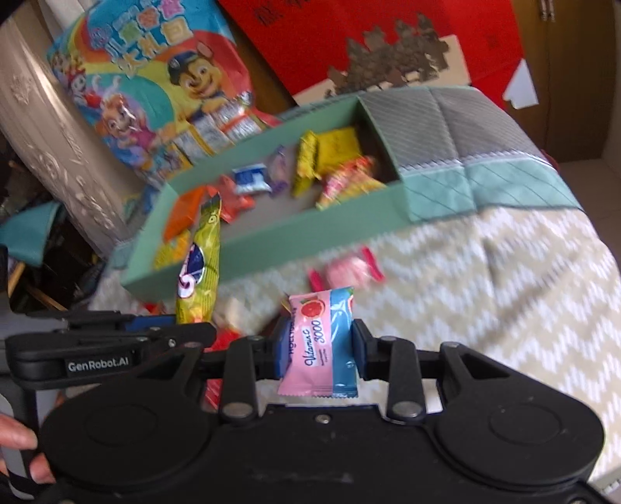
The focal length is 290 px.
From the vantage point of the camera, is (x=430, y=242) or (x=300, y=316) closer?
(x=300, y=316)

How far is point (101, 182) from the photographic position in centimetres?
62.1

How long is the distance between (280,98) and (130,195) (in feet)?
1.72

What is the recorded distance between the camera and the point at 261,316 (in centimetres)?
29.1

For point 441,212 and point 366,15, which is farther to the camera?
point 366,15

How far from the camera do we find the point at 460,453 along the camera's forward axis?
39 mm

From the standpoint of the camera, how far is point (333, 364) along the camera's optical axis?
4.96 inches

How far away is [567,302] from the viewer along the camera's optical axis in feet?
0.58

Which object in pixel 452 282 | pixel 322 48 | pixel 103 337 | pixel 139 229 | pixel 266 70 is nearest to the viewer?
pixel 103 337

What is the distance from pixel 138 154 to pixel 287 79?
35.4 centimetres

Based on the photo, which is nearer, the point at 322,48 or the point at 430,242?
the point at 430,242

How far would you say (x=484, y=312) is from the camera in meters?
0.21

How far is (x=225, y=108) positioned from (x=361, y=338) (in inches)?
21.29

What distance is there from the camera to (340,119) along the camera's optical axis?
42.6 cm

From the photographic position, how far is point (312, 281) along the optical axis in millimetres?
287

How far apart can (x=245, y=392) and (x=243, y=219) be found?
35.9cm

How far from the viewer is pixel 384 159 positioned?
32.0 centimetres

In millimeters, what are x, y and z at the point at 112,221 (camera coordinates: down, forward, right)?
(-100, 675, -606)

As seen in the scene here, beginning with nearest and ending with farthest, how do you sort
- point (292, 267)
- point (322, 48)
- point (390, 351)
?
point (390, 351) < point (292, 267) < point (322, 48)

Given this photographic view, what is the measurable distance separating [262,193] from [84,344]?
34.4 centimetres

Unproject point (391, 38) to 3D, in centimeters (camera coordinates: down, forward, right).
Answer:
(-40.3, 41.1, 12.9)

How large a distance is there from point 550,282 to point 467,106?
0.34 meters

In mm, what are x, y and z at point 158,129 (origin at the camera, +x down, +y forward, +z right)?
(-265, 493, -340)
